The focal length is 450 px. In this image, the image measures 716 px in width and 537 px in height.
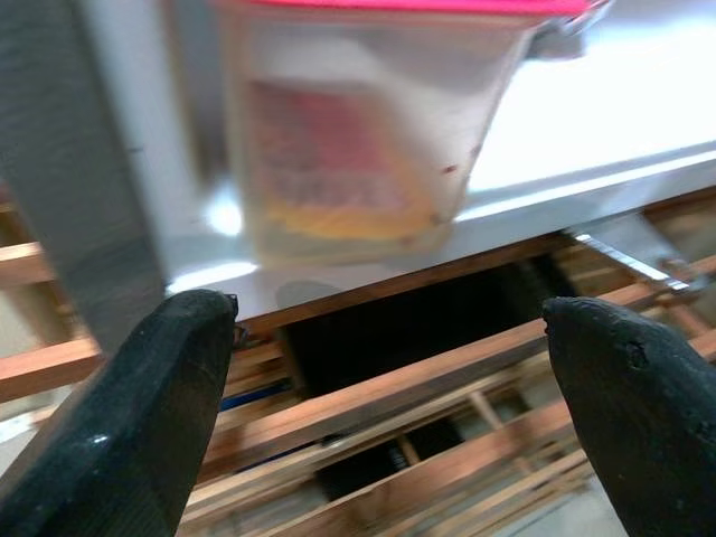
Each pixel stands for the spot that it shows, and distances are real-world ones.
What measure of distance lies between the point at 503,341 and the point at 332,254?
75 mm

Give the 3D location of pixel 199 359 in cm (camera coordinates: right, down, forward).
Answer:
(-2.6, 1.6, 7.7)

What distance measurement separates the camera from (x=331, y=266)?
13.6cm

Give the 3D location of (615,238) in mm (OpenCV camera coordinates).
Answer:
(119, -11, 204)

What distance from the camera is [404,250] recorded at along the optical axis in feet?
0.47

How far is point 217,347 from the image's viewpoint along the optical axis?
87 mm

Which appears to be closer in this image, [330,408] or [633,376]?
[633,376]

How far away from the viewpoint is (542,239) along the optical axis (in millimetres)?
197

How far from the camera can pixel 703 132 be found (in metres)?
0.21

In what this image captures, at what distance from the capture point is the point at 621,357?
0.07 metres

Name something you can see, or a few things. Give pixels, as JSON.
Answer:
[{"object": "pink-lidded container", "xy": [370, 123]}]

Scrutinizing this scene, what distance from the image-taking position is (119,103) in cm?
8.0

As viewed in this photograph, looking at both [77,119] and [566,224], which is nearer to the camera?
[77,119]

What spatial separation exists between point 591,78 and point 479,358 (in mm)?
169

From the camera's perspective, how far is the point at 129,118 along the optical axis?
8.3cm

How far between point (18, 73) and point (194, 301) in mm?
46
